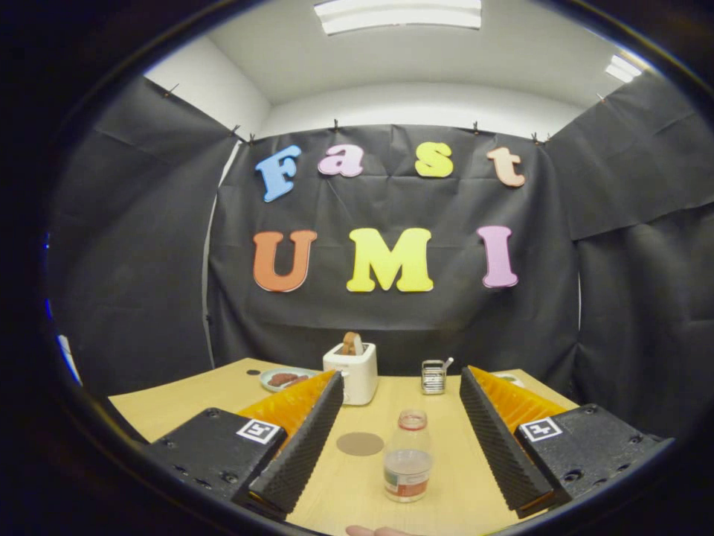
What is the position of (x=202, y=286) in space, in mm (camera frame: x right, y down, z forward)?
(-799, 98, 1065)

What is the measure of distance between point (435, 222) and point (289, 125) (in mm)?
1512

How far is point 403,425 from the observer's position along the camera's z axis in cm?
21.4

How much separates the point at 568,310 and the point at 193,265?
180.0 centimetres

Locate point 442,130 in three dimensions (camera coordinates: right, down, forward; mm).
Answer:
(426, -881, 1088)

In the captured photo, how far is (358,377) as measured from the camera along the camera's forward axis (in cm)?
56.9

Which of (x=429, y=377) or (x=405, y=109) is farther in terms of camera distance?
(x=405, y=109)

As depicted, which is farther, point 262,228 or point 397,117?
point 397,117

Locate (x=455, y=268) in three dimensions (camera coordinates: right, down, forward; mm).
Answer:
(392, 0, 920)

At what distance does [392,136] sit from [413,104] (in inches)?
23.19

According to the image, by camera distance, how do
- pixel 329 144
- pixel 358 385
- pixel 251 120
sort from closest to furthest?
1. pixel 358 385
2. pixel 329 144
3. pixel 251 120

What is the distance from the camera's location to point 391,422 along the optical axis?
0.462 m

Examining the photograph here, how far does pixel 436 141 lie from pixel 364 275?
87.9 centimetres

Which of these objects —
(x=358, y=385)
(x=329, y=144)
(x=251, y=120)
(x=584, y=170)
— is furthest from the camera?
(x=251, y=120)

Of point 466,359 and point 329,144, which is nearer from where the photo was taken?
point 466,359

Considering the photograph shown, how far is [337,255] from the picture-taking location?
3.355 ft

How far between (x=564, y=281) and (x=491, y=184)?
0.631m

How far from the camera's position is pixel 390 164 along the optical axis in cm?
108.0

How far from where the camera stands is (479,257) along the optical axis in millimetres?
909

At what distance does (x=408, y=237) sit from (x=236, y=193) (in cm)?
97.1

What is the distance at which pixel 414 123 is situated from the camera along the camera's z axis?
1229 mm

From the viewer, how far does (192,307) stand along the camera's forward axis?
38.33 inches

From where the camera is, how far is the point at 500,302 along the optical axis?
86.2 cm
